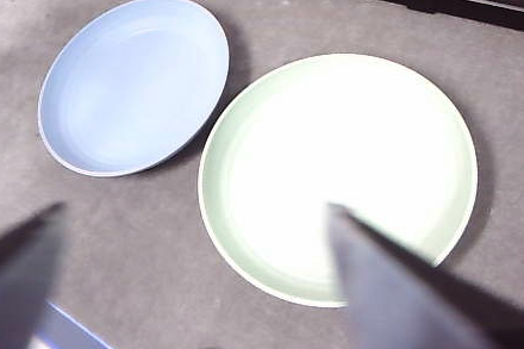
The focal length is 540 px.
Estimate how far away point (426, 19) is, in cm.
45.4
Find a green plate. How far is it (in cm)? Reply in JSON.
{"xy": [338, 173], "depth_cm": 41.4}
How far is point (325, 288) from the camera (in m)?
0.376
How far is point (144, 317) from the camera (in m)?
0.411
